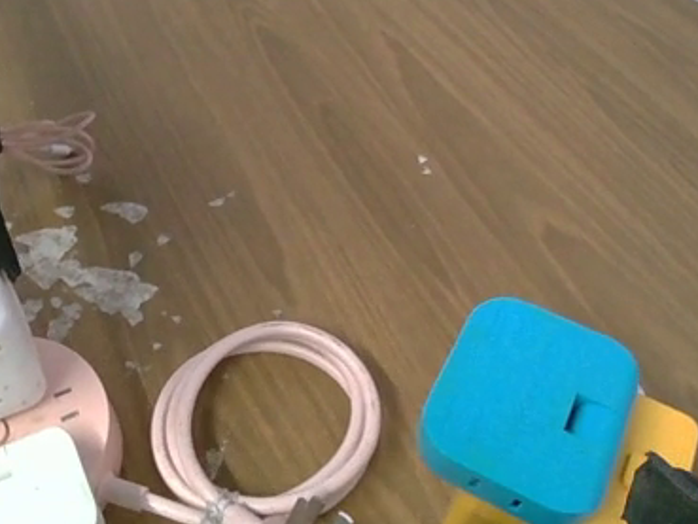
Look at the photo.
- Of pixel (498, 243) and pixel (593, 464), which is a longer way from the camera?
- pixel (498, 243)
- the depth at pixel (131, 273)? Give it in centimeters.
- about 38.7 cm
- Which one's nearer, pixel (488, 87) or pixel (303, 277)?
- pixel (303, 277)
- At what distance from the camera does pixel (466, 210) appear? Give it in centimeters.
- about 42.3 cm
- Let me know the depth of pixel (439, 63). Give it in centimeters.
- about 50.1 cm
